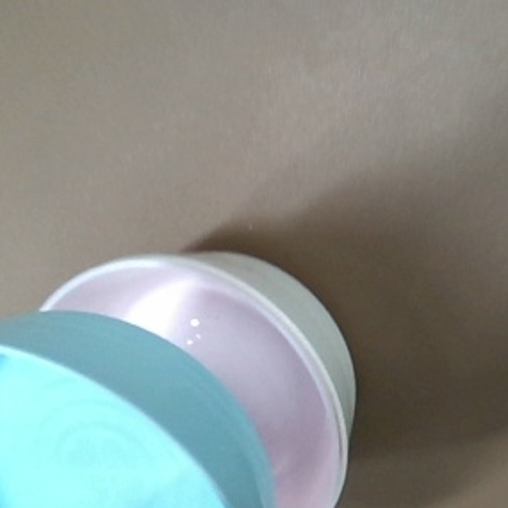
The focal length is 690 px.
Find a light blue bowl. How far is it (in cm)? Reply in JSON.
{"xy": [8, 487], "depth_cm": 19.6}
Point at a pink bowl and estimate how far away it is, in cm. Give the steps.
Position in the image: (268, 387)
Edge pixels: (130, 256), (347, 463)
Size in pixels = √((347 - 130)² + (463 - 256)²) = 300 px
Physical size ≈ 10.1 cm
Depth = focal length × physical size / size in pixels = 690 × 10.1 / 300 = 23.2 cm
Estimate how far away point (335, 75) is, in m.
0.226
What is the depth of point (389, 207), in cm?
23.5
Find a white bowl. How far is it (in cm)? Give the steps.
Position in the image: (319, 343)
Edge pixels: (129, 256), (346, 460)
Size in pixels = √((346 - 129)² + (460 - 256)²) = 298 px
Physical size ≈ 10.1 cm
Depth = focal length × physical size / size in pixels = 690 × 10.1 / 298 = 23.4 cm
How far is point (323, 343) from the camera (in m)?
0.238
